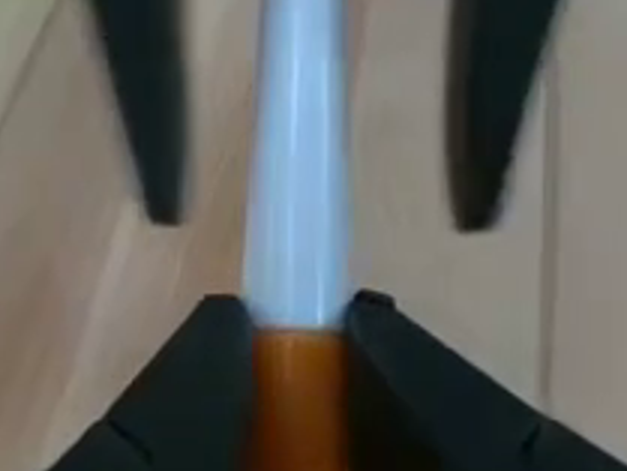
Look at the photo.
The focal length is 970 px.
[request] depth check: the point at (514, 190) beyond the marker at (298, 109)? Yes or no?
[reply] Yes
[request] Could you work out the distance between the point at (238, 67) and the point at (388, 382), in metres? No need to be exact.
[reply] Just about 0.16 metres.
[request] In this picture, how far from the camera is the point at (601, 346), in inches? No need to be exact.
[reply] Around 8 inches.
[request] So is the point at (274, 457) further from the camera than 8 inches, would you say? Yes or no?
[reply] No
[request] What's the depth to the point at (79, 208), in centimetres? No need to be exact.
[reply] About 21 centimetres from the camera.
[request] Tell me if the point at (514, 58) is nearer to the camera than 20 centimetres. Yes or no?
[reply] Yes
